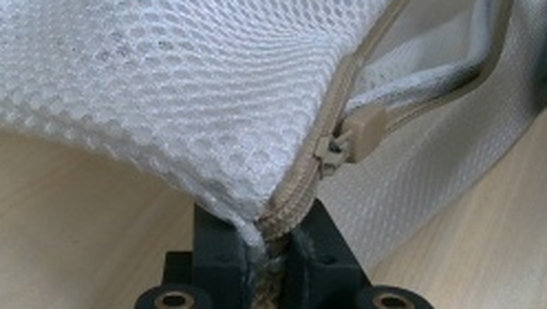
true distance the surface at 14,208 to the surface at 133,148:
8 centimeters.
depth at the surface at 292,279:
8 centimeters.
Euclidean distance the surface at 292,279 to the surface at 181,29:
6 centimeters.
the surface at 358,144 distance to camera:
9 centimeters.
the surface at 155,219 to the surface at 358,144 straight line:
9 centimeters.
the surface at 14,208 distance from viewpoint:
15 centimeters.
farther object (the surface at 517,232 | the surface at 181,29):
The surface at 517,232.
the surface at 155,219 z-depth:
15 centimeters.
